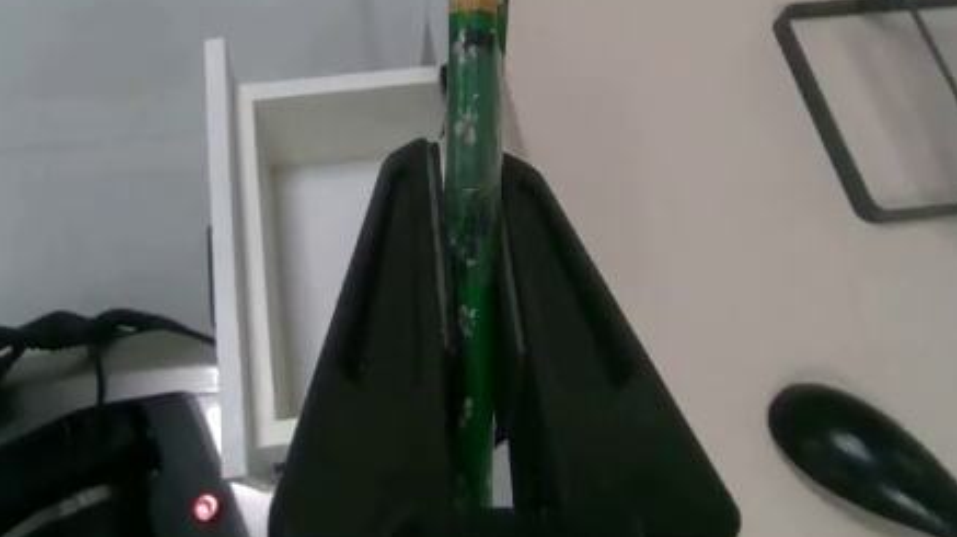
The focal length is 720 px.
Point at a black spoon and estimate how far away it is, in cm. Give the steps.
Position in the image: (883, 470)
Edges: (885, 519), (926, 448)
Span in the image = sqrt((926 - 885)^2 + (519 - 448)^2) = 82 px
Actual span: about 3.1 cm
Depth = focal length * actual span / span in the image = 720 * 3.1 / 82 = 27.2 cm
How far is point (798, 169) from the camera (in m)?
0.358
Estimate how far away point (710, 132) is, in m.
0.362
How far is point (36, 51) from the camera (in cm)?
125.3
